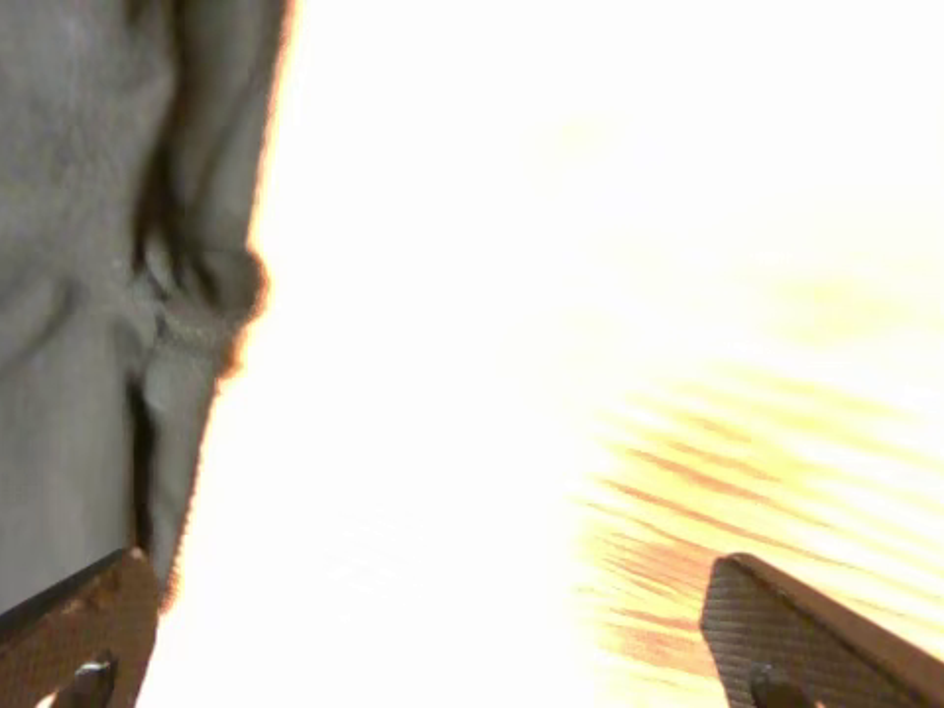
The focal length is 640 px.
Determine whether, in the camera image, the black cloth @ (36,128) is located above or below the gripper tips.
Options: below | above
above
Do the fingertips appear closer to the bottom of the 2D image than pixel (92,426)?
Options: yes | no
yes
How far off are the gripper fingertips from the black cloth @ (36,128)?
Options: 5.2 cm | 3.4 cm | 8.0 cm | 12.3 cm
12.3 cm
